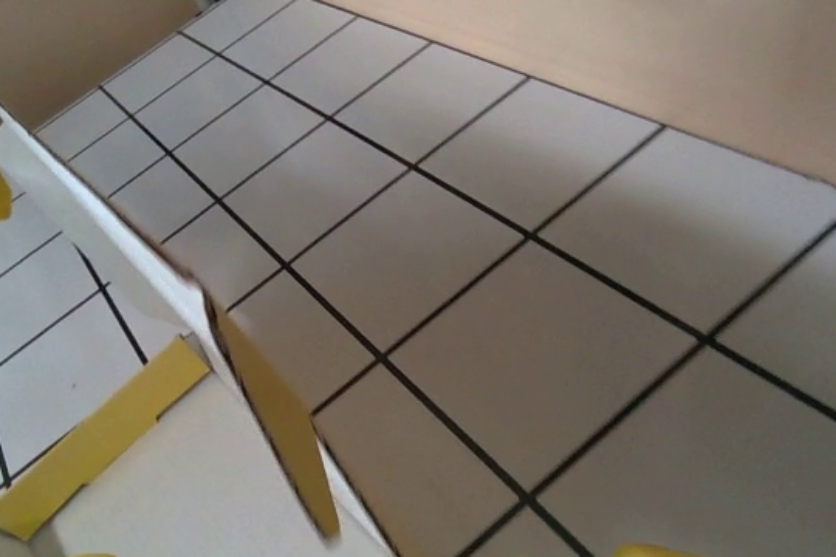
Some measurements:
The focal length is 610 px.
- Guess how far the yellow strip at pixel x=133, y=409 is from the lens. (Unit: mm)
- 317 millimetres
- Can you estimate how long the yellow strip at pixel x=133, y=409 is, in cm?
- 12.7 centimetres
